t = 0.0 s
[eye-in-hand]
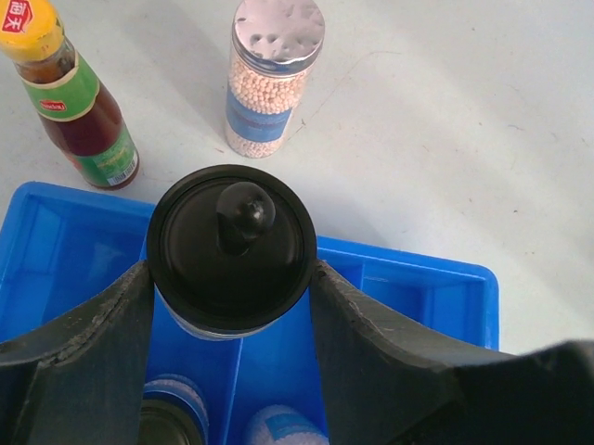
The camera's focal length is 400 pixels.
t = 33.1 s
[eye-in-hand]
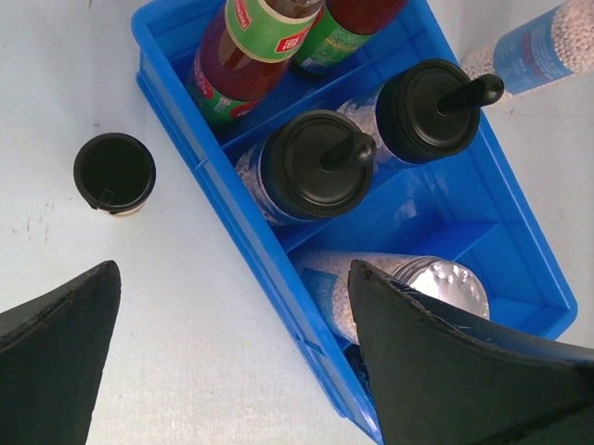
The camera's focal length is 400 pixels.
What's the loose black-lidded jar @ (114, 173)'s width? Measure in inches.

1.6 inches.

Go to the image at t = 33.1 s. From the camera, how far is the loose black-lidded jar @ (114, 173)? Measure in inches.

8.0 inches.

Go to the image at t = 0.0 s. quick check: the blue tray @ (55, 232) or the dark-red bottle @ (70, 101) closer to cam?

The dark-red bottle.

